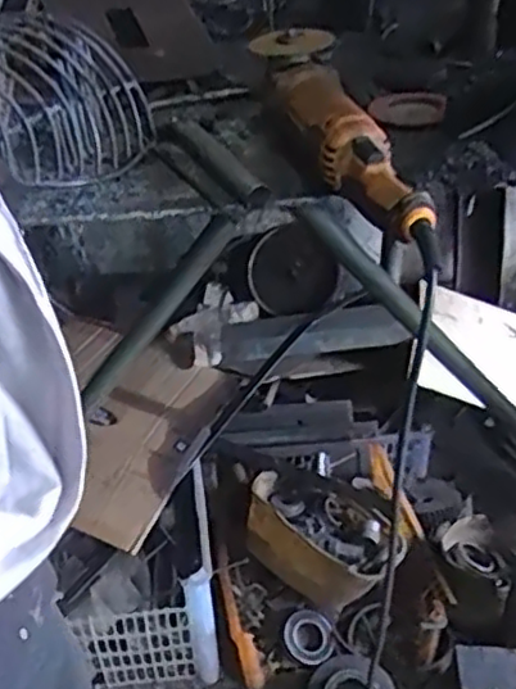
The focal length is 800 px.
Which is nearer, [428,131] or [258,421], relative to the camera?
[428,131]

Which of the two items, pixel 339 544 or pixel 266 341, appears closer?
pixel 339 544

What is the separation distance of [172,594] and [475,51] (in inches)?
33.94

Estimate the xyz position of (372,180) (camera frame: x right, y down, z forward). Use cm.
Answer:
(8.9, -12.7, 65.6)

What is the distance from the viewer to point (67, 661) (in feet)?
2.325

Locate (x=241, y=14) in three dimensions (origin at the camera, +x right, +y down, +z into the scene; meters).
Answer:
(-0.024, -0.438, 1.131)

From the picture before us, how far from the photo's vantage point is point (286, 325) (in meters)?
1.597

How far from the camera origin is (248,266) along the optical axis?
166.5cm

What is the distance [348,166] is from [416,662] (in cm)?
90.7

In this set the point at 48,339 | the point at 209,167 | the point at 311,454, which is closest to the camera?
the point at 48,339

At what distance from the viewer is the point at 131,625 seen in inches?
46.92

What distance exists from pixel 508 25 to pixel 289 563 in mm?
822

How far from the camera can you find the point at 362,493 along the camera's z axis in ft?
4.652

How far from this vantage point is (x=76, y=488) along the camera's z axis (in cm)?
29.6

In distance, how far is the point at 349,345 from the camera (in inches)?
62.27

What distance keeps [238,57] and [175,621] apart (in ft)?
2.641

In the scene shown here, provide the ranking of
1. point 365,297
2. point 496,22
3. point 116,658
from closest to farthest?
point 496,22
point 116,658
point 365,297

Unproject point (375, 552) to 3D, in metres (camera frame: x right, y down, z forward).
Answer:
(0.193, 0.342, 1.295)

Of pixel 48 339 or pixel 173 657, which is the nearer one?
pixel 48 339

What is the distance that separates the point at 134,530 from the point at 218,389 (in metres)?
0.343

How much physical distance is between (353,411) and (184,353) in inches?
13.53

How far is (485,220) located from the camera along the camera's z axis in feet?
5.867

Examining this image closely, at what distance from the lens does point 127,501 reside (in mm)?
1286
